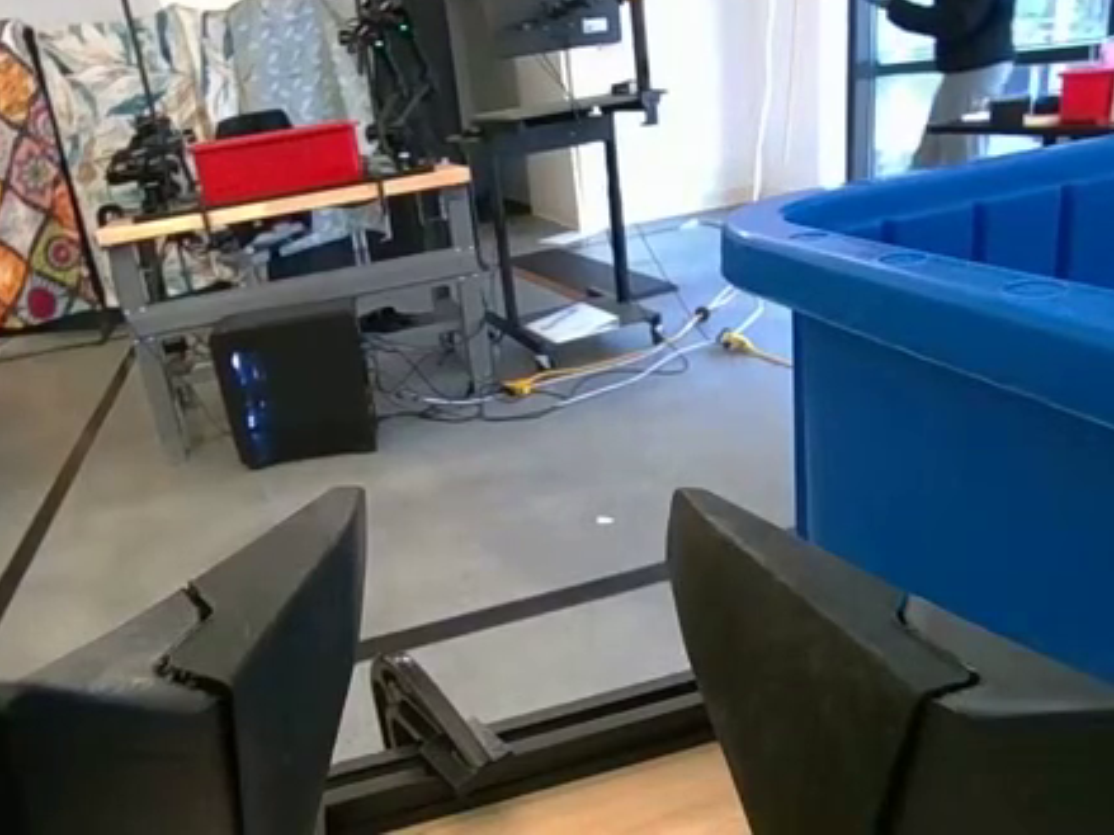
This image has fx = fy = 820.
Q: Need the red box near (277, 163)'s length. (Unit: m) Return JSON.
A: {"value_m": 0.53}
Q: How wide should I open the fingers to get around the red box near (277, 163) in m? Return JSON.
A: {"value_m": 0.19}
